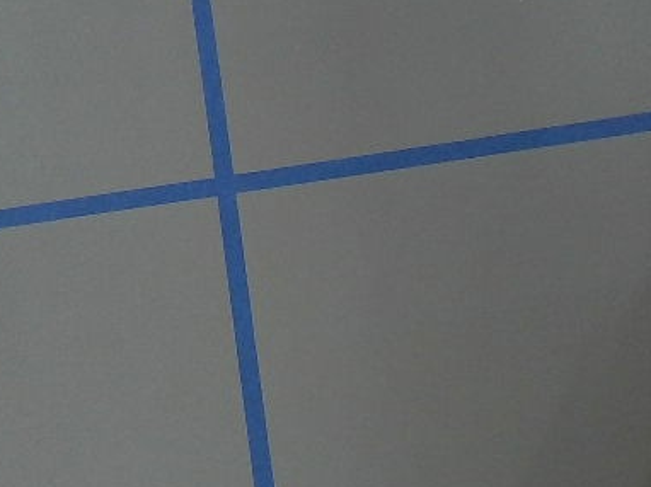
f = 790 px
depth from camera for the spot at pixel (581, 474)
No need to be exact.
About 0.39 m
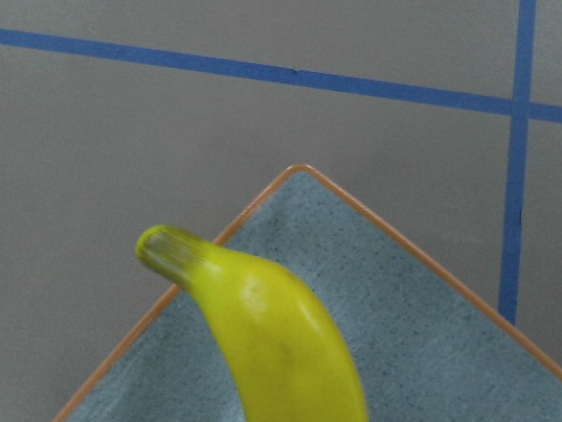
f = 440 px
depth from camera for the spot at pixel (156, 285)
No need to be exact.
About 0.25 m
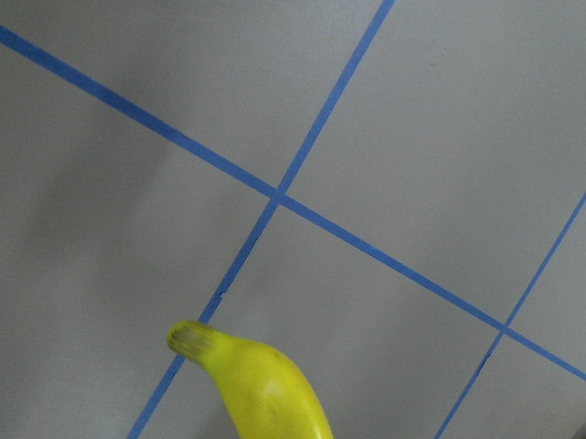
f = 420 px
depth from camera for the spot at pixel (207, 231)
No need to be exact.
About 0.36 m
